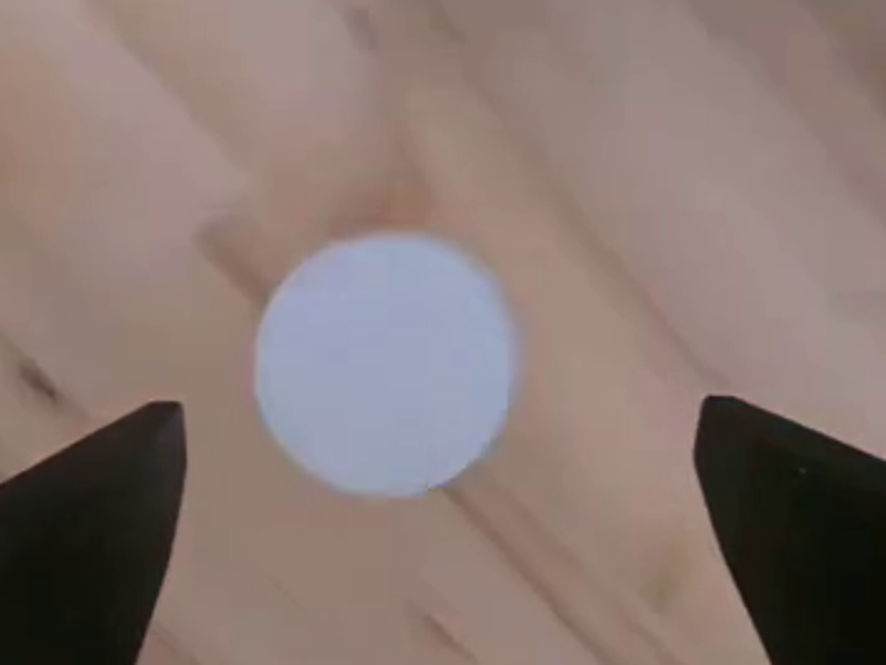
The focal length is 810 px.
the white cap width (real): 45 mm.
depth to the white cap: 137 mm.
